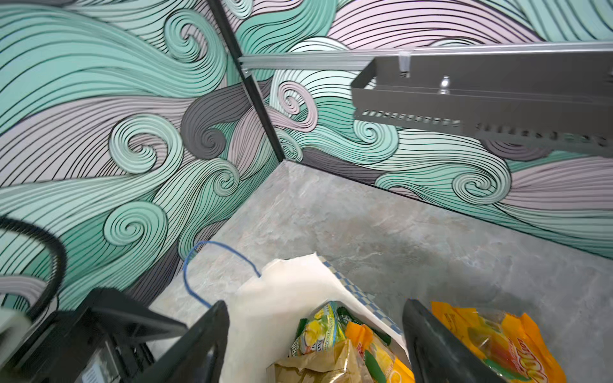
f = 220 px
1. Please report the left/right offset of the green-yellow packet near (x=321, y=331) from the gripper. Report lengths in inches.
0.6 inches to the right.
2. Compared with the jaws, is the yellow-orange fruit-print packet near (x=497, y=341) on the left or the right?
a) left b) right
b
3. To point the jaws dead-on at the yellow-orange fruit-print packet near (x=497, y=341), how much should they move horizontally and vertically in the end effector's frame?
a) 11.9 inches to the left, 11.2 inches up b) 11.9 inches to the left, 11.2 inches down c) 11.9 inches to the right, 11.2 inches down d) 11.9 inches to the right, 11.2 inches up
c
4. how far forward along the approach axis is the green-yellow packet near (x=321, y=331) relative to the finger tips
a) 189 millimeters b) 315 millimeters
a
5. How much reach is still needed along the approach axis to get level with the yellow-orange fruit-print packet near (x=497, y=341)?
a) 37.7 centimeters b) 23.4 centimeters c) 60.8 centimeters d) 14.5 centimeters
d
